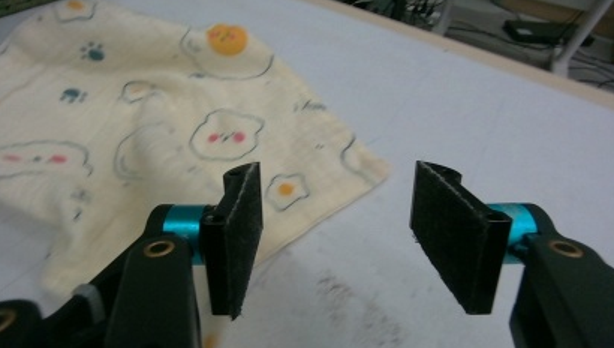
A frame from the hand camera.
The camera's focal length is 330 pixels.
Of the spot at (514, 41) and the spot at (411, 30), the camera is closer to the spot at (411, 30).
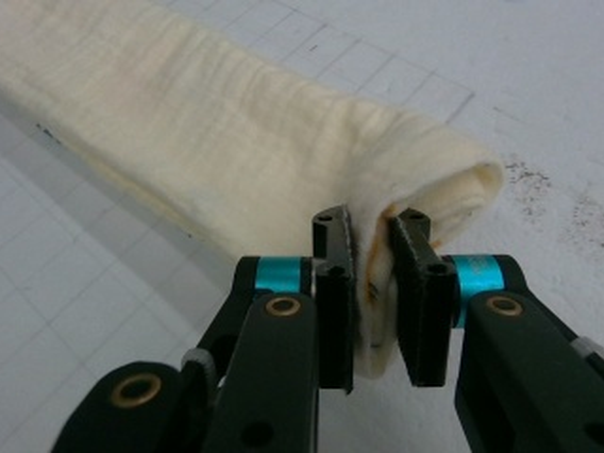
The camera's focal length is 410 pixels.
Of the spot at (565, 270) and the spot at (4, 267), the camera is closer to the spot at (565, 270).
